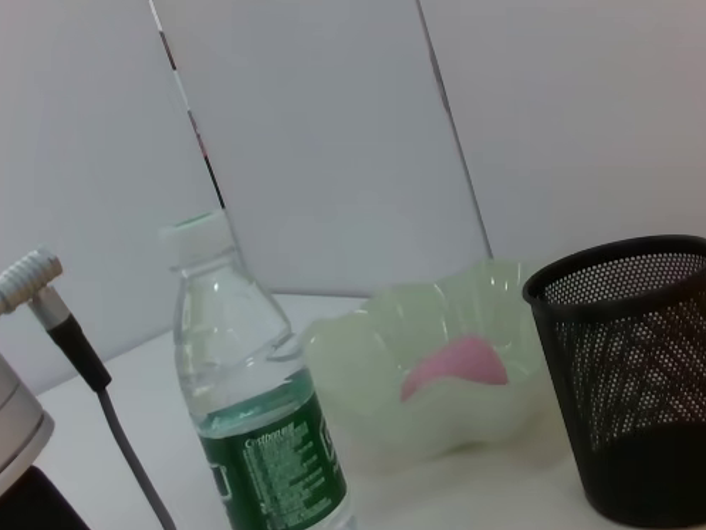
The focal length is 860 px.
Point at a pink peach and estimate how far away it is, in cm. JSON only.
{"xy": [453, 363], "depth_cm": 48.8}
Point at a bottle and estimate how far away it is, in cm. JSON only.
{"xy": [259, 436], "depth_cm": 38.8}
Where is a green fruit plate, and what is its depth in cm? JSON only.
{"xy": [358, 365], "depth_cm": 58.7}
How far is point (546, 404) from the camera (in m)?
0.463
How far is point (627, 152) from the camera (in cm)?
56.4
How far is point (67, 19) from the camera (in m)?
0.914
